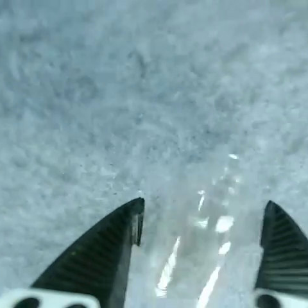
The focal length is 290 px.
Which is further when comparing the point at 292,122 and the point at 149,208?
the point at 149,208

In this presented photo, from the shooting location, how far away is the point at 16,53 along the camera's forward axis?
4.60 inches

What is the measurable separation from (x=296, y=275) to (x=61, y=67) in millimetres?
110

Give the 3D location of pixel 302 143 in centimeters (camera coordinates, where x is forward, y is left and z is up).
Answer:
(11.9, -6.3, 0.4)

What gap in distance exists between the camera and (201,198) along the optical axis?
0.142m

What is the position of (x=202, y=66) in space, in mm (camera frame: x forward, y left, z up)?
(110, -18, 33)

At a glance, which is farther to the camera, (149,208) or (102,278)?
(149,208)

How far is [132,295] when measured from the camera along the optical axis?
7.33 inches

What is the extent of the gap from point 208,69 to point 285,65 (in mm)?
29

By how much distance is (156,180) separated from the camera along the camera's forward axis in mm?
139

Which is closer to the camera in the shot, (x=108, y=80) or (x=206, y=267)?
(x=108, y=80)

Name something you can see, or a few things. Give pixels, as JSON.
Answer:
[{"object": "clear bottle", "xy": [205, 225]}]

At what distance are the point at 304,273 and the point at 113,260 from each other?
5.7cm

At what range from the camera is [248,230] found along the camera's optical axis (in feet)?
0.489

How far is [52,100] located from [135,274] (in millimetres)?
112

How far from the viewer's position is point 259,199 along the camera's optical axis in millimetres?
138

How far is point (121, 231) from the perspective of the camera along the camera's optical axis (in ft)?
0.343

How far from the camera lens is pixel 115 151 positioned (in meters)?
0.134
